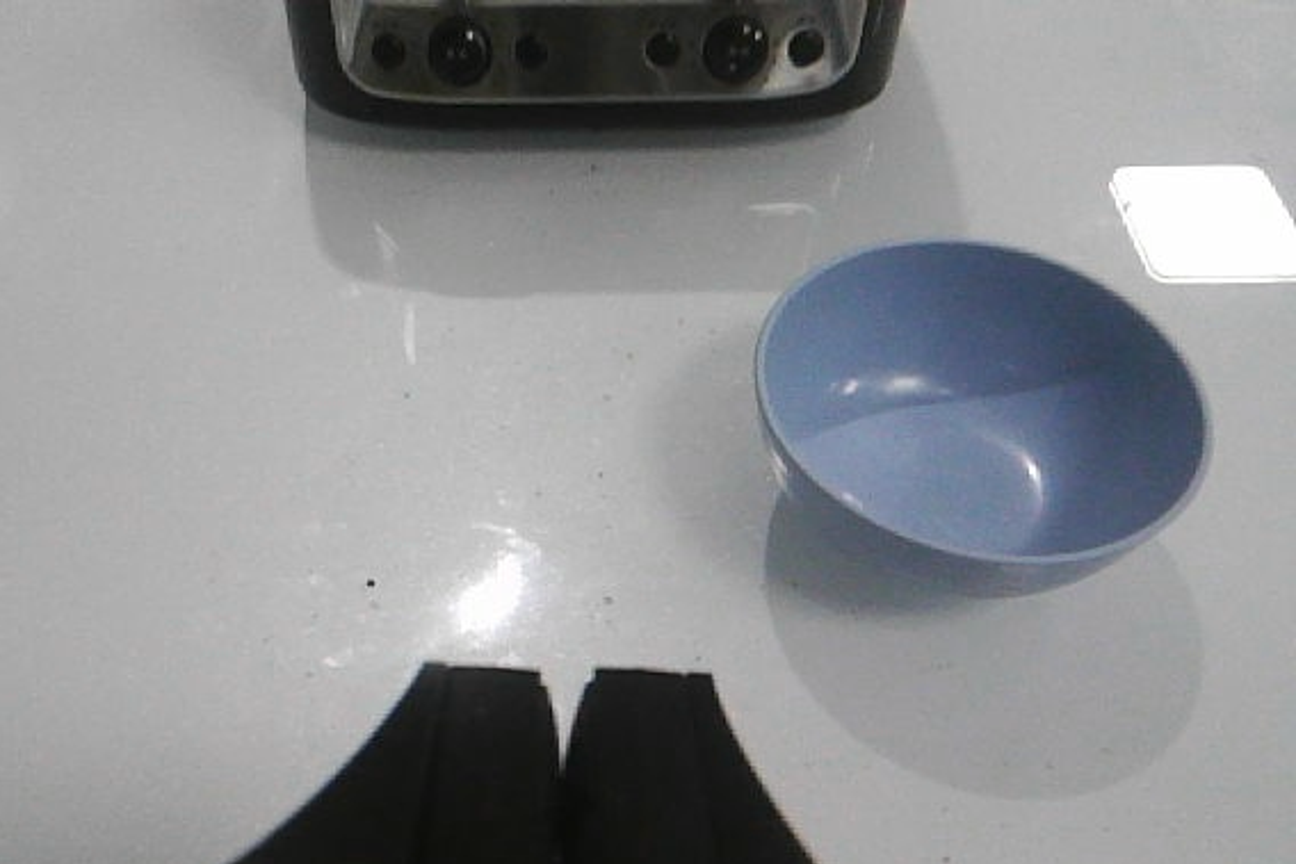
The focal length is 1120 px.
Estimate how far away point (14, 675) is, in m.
0.350
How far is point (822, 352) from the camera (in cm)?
39.3
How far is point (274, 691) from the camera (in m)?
0.345
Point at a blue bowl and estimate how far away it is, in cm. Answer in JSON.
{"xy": [984, 422], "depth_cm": 40.0}
